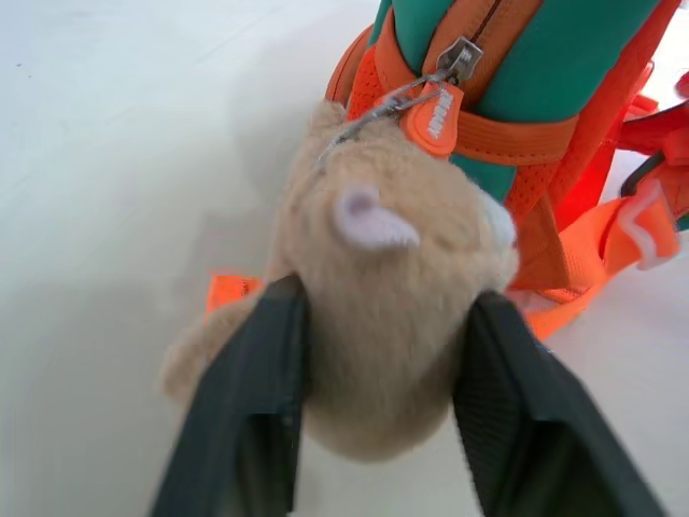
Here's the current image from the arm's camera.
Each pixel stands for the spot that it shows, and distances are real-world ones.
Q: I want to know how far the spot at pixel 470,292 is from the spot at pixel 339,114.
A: It comes to 7.8 centimeters.
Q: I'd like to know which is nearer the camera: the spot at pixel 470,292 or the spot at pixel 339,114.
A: Looks like the spot at pixel 470,292.
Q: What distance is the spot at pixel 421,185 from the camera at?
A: It's about 8.6 centimeters away.
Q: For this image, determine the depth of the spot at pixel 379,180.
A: Looks like 8.6 centimeters.
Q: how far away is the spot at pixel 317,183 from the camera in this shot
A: 8.8 centimeters or so.
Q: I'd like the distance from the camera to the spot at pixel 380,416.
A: 8.3 centimeters.
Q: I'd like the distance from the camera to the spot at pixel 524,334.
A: Somewhere near 7.1 centimeters.
